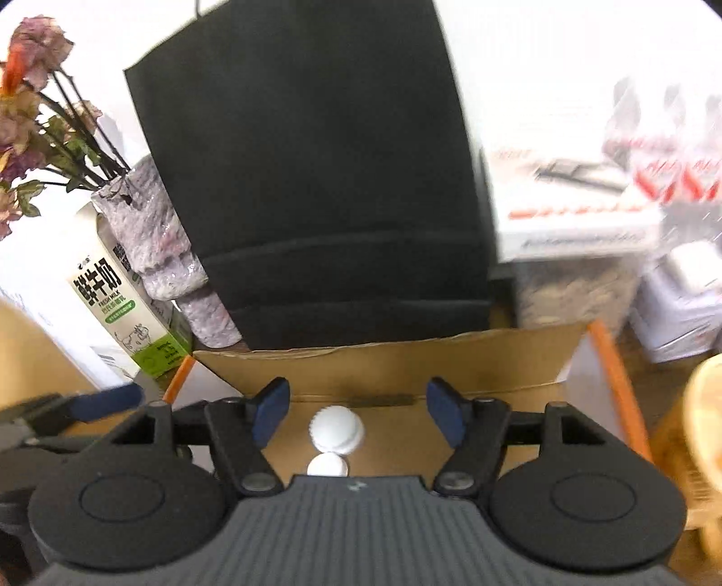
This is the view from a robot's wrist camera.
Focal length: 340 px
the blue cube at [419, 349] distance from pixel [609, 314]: no blue cube visible
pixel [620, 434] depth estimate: 12.9 cm
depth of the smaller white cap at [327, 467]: 22.2 cm
